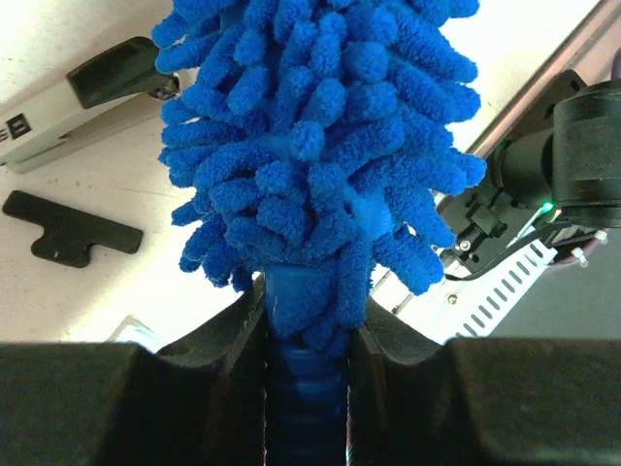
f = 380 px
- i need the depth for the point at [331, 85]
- Roughly 3 inches
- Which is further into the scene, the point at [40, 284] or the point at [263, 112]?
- The point at [40, 284]
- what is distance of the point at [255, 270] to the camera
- Roughly 4 inches
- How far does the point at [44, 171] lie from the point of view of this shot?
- Roughly 12 inches
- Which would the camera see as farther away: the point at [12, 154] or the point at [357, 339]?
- The point at [12, 154]
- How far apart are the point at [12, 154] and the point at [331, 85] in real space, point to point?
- Roughly 11 inches
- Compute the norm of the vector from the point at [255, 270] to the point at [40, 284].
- Roughly 11 inches
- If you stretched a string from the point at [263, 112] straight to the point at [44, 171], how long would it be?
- Roughly 11 inches
